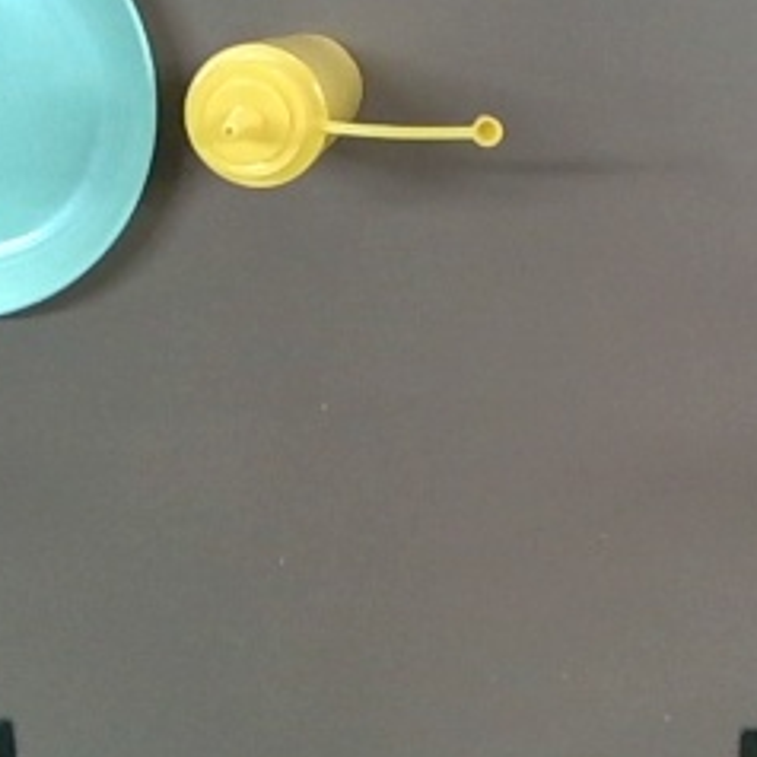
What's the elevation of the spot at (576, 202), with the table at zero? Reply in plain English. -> It's 0.0 cm up.
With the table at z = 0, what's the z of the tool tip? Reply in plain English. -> I'd estimate 40.9 cm.
